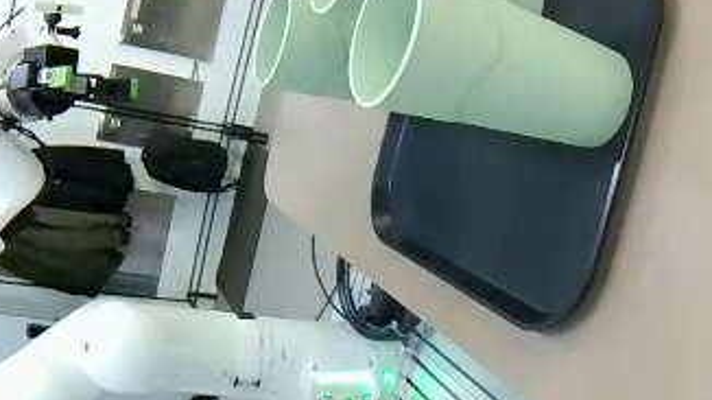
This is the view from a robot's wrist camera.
<question>To fix the centring error on the tray at (507,215), should the camera be rotated right or left?</question>
<answer>right</answer>
<question>Which direction, left or right, would you tug the tray at (507,215) to get it farther from the middle of the image?</question>
<answer>right</answer>
